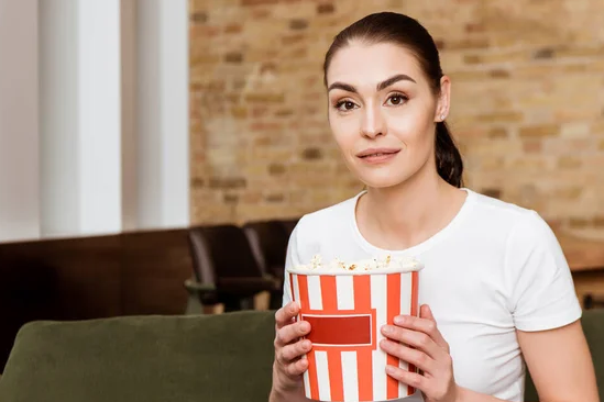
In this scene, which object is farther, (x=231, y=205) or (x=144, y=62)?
(x=231, y=205)

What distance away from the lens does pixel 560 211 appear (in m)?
5.55

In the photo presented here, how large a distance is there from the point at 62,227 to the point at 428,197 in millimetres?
2549

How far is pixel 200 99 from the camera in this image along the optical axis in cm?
628

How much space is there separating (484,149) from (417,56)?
14.8 feet

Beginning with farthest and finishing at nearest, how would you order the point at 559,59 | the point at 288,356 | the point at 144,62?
1. the point at 559,59
2. the point at 144,62
3. the point at 288,356

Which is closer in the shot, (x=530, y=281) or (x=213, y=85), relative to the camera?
(x=530, y=281)

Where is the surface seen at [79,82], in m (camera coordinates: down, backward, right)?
(-0.49, -3.68, -0.93)

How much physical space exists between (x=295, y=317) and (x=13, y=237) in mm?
2242

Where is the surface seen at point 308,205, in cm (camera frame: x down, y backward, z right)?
(3, -606, 5)

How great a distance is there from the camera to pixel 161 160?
4613 millimetres

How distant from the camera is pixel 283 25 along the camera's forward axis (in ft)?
19.9

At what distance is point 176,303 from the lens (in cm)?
439

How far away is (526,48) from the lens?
557 cm

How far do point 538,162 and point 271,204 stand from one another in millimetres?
1831

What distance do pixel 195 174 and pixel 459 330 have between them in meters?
5.17

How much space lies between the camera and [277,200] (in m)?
6.12

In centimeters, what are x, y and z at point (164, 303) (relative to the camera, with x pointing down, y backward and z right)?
(50, -431, -67)

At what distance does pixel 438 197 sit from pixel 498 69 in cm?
446

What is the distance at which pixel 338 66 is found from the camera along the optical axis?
1282mm

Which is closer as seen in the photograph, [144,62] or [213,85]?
[144,62]

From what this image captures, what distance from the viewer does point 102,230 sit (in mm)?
3724

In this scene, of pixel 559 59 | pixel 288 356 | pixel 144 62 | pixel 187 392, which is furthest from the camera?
pixel 559 59
